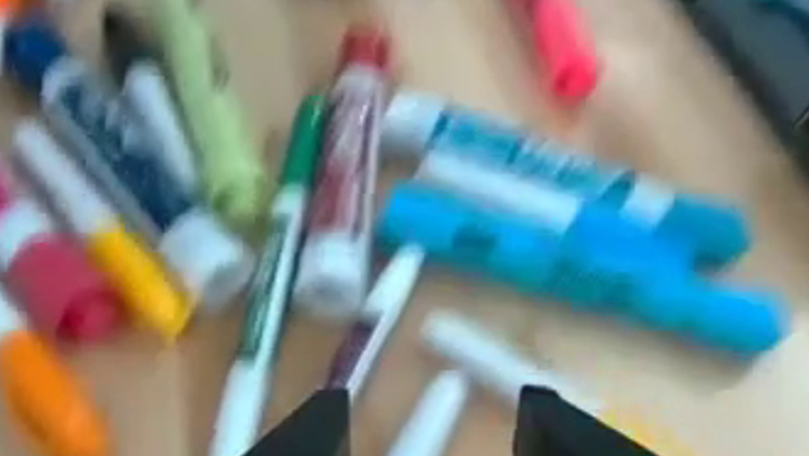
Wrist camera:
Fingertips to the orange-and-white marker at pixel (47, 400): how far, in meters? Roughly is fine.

0.11 metres

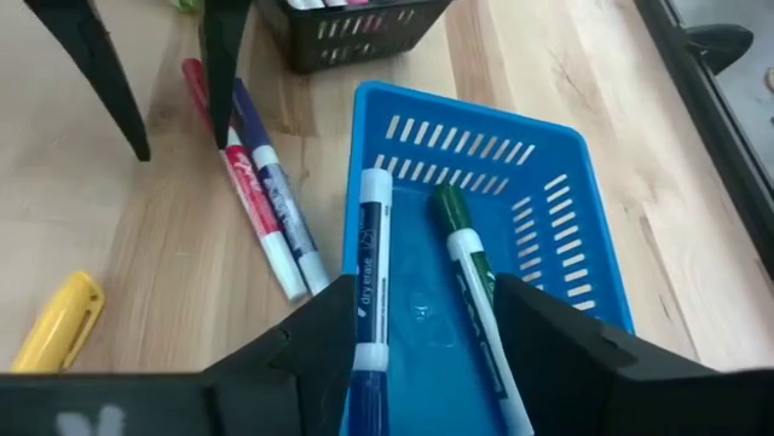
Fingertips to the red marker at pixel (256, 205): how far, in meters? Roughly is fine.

0.10 metres

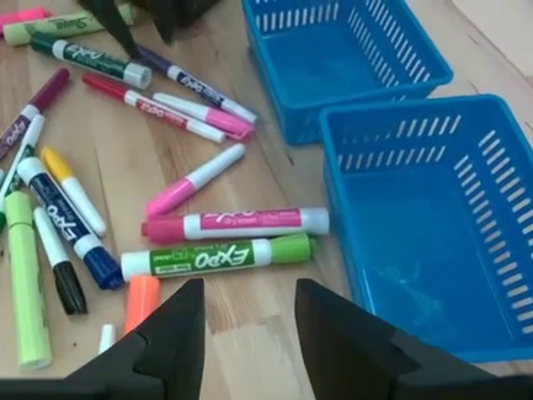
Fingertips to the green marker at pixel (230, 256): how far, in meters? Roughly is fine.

0.14 metres

